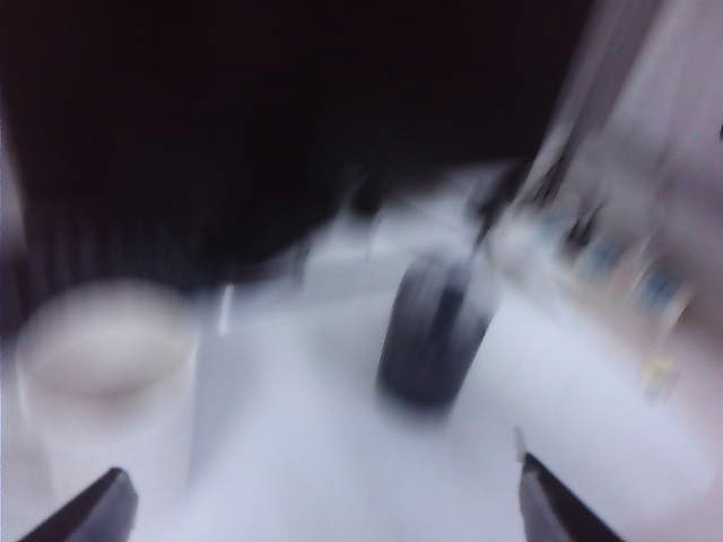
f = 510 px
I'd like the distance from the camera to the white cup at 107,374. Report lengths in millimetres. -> 316 mm
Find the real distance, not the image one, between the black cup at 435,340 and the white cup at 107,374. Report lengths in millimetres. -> 212 mm
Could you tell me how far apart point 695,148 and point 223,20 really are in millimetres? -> 614 mm
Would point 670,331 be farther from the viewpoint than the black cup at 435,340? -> yes
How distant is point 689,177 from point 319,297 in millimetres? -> 528 mm
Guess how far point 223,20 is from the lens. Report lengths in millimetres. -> 359 mm
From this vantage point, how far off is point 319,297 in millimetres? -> 513 mm
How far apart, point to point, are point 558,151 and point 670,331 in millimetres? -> 324 mm
